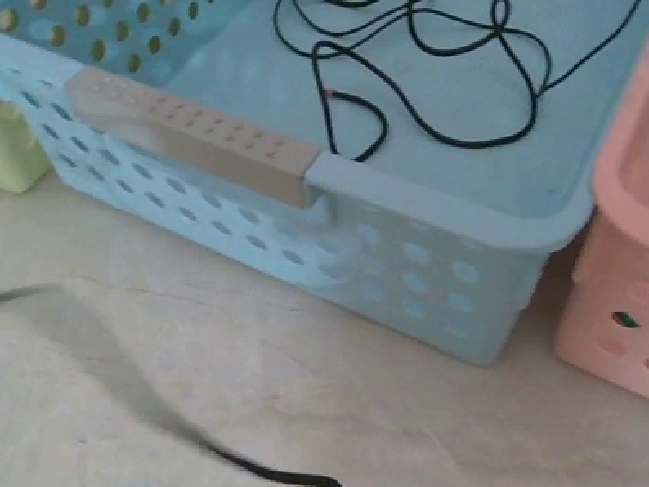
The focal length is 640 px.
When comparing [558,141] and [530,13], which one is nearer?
[558,141]

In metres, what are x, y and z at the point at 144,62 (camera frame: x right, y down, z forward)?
(-0.081, -0.081, 0.296)

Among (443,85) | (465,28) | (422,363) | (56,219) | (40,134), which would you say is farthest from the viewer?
(465,28)

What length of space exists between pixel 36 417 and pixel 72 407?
1.2cm

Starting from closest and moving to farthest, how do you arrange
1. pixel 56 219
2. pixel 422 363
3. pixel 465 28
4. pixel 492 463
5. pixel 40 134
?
pixel 492 463 → pixel 422 363 → pixel 40 134 → pixel 56 219 → pixel 465 28

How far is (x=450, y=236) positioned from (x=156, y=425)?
0.394ft

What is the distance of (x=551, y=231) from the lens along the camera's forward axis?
142 millimetres

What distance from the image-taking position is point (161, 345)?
22.7 centimetres

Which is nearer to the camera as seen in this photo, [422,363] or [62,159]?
[422,363]

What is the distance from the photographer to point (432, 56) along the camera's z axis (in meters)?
0.314

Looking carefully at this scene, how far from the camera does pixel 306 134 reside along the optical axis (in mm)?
286

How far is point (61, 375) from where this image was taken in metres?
0.222

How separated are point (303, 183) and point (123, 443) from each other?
0.359 feet

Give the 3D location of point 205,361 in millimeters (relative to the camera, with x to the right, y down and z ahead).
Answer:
(-41, 41, 222)

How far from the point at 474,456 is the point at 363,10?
237 mm

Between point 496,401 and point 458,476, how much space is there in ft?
0.094

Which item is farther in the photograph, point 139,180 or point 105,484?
point 139,180

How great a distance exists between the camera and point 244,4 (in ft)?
1.134

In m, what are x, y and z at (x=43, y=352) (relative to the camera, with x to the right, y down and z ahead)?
(-0.101, 0.039, 0.229)

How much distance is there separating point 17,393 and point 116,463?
47mm

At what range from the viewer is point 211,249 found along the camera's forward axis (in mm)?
247

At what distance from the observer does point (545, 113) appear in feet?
0.931

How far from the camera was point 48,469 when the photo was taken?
201 millimetres
